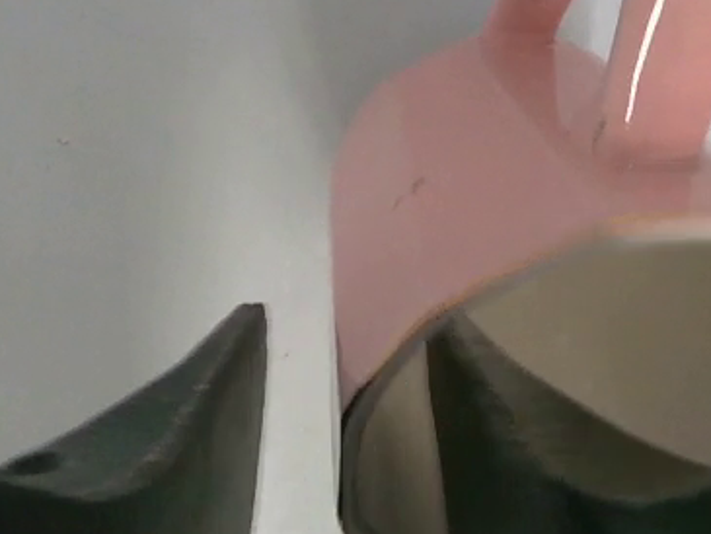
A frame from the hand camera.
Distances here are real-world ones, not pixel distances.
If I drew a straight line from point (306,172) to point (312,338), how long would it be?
0.049 meters
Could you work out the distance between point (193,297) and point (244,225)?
0.026 meters
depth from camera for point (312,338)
0.224 meters
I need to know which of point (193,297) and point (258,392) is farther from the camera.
point (193,297)
